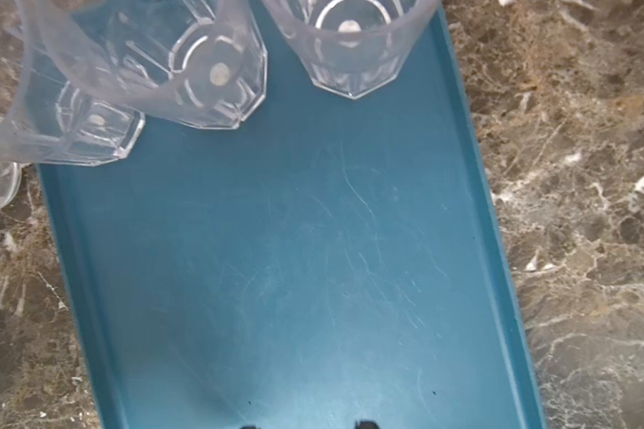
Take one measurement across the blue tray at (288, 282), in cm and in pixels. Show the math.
Real size ~ 27.3 cm
Opposite edges: (84, 351), (502, 247)
Size in pixels = sqrt((502 - 84)**2 + (351 - 247)**2) = 431 px
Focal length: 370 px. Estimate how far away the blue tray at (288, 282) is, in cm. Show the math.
Distance = focal length * real size / size in pixels = 370 * 27.3 / 431 = 23.4 cm
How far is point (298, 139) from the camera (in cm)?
23.0
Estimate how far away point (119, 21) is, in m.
0.190
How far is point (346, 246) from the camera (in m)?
0.228
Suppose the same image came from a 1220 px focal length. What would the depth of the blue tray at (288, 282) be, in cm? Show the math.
Distance = focal length * real size / size in pixels = 1220 * 27.3 / 431 = 77.3 cm
